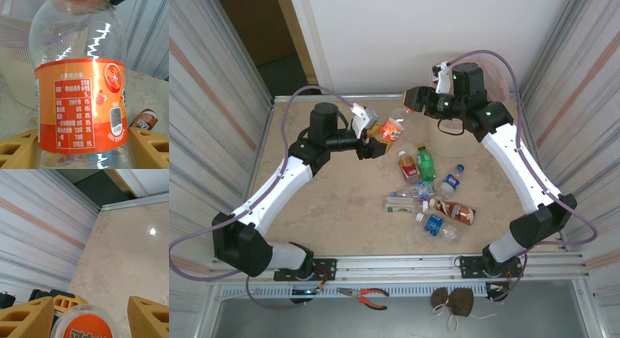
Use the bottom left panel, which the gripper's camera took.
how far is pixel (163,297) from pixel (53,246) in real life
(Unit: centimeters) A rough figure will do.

57 cm.

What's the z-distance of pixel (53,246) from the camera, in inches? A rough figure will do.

30 in.

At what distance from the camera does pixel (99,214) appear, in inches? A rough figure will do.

32 in.

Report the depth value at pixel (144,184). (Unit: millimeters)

622 mm.

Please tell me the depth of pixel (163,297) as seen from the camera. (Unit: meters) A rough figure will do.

0.40 m.

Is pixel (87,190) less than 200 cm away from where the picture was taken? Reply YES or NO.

NO.

